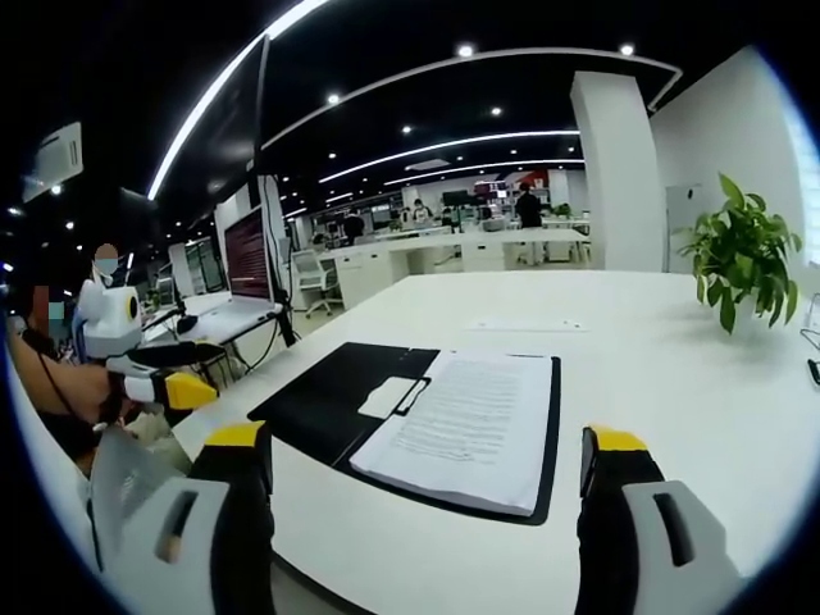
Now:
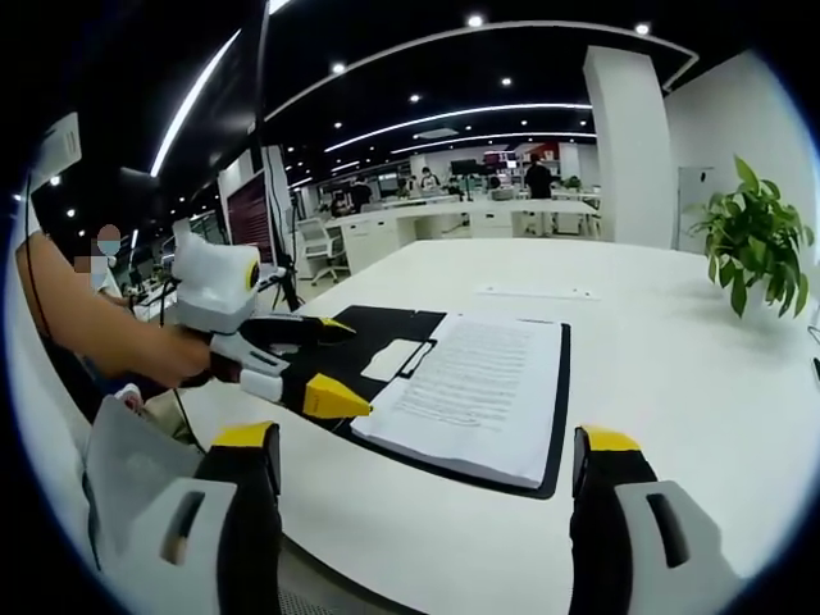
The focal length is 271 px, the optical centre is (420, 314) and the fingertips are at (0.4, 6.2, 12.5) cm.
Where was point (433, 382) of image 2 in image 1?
[429, 419]
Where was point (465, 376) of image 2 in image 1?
[459, 412]
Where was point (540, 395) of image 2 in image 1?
[531, 428]
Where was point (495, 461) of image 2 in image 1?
[489, 492]
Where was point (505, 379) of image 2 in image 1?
[497, 415]
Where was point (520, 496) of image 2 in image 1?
[514, 524]
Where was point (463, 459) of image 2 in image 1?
[458, 491]
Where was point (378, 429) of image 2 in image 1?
[377, 465]
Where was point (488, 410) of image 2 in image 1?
[482, 445]
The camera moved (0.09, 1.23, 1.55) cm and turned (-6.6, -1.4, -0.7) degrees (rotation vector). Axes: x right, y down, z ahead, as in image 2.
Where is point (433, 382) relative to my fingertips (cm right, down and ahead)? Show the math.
In image 1: (429, 419)
Lens distortion: small
With the camera's turn undone = (429, 419) rotated by (6.6, 1.4, 0.7) degrees = (434, 385)
Disparity in y = 385 - 382 = 3 px, too small to triangulate
Depth by eye ≈ 34.2 cm
Right of the camera ≈ 1.7 cm
Down from the camera ≈ 8.8 cm
Offset = (right, down, depth) - fingertips = (1.7, 8.8, 34.2) - (0.4, 6.2, 12.5) = (1.3, 2.6, 21.7) cm
Between the fingers? no
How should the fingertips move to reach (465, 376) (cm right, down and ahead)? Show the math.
In image 1: (459, 412)
Lens distortion: small
With the camera's turn undone = (459, 412) rotated by (6.6, 1.4, 0.7) degrees = (463, 379)
Disparity in y = 379 - 376 = 3 px, too small to triangulate
Depth by eye ≈ 34.4 cm
Right of the camera ≈ 5.9 cm
Down from the camera ≈ 8.0 cm
Offset = (right, down, depth) - fingertips = (5.9, 8.0, 34.4) - (0.4, 6.2, 12.5) = (5.5, 1.8, 21.9) cm
Between the fingers? no
